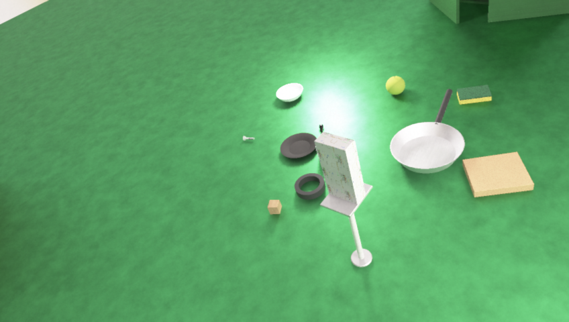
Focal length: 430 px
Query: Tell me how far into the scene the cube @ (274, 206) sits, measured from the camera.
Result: ~1.44 m.
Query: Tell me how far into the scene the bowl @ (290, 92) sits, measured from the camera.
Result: ~2.00 m.
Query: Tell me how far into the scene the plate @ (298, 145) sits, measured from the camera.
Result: ~1.70 m.
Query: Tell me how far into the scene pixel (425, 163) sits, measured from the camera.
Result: ~1.45 m.
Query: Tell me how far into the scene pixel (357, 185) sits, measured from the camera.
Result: ~1.01 m.
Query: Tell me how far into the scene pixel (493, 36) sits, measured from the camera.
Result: ~1.92 m.
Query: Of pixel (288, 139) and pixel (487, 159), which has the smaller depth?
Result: Pixel (487, 159).
